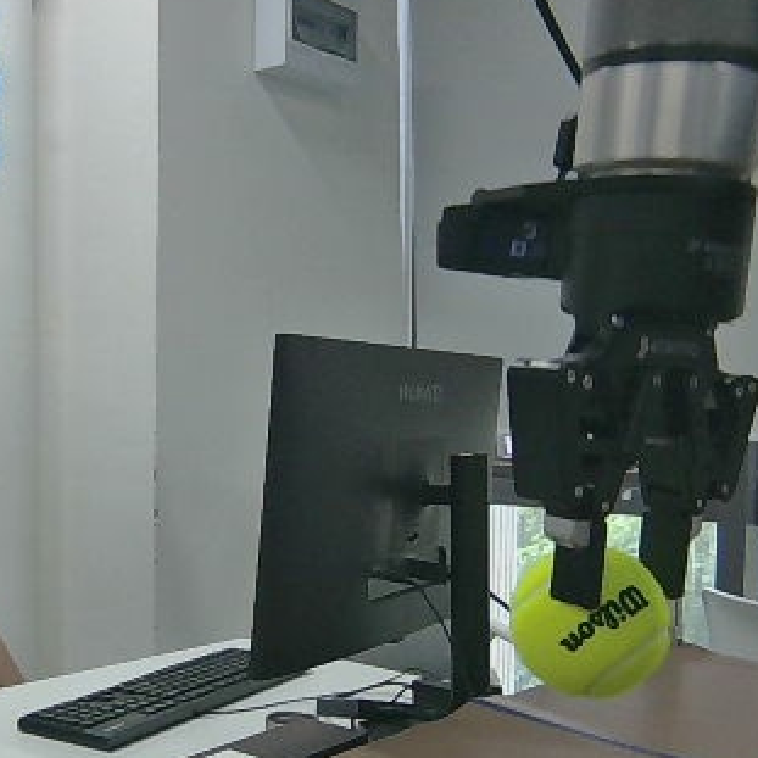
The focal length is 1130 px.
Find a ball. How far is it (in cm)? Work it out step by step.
Location: (598, 651)
Edge pixels: (514, 634), (669, 615)
Apparent size = sqrt((669 - 514)^2 + (634 - 615)^2) = 156 px
Actual size ≈ 6.3 cm
Depth = focal length * actual size / apparent size = 1130 * 6.3 / 156 = 45.6 cm
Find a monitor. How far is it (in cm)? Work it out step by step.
Location: (381, 432)
Edge pixels: (370, 649), (394, 346)
Apparent size = sqrt((394 - 370)^2 + (649 - 346)^2) = 304 px
Actual size ≈ 31.7 cm
Depth = focal length * actual size / apparent size = 1130 * 31.7 / 304 = 117.8 cm
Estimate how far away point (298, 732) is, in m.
1.09
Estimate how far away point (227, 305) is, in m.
2.53
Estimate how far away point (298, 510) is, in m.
1.03
